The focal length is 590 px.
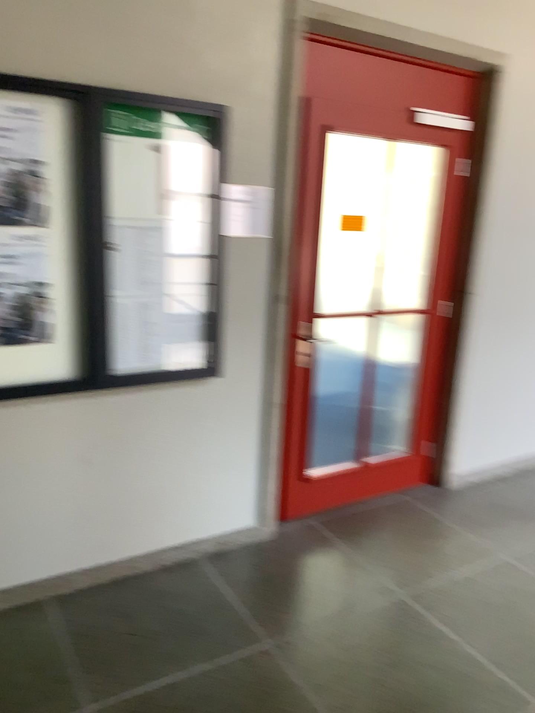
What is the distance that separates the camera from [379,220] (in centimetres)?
301

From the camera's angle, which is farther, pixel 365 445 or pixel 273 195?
pixel 365 445

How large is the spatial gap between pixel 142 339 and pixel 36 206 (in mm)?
660

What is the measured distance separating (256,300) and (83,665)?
162cm

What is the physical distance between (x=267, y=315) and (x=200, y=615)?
4.40ft

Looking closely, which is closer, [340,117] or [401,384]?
[340,117]

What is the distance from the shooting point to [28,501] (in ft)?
7.78

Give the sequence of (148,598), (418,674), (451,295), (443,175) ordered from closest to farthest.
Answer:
1. (418,674)
2. (148,598)
3. (443,175)
4. (451,295)

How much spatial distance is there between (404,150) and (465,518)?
2041mm

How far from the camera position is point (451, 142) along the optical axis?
3.22 metres

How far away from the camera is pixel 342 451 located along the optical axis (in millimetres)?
3426

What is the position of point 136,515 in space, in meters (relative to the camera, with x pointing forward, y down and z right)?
(2.63, 0.74, -0.58)

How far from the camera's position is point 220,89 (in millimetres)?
2438

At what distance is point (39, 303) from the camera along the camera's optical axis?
2.22 meters

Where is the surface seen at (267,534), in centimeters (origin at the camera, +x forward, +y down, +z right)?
(298, 94, 1)

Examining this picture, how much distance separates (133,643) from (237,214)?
1784 millimetres

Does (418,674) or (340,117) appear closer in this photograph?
(418,674)

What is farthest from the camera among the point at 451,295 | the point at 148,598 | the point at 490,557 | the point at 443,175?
the point at 451,295

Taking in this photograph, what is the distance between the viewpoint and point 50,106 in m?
2.05

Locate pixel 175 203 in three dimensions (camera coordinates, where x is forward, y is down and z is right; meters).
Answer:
(2.42, -0.59, -0.37)

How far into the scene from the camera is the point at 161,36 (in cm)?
220

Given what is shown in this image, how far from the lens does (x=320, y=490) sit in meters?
3.19

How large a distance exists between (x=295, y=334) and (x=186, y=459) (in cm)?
78
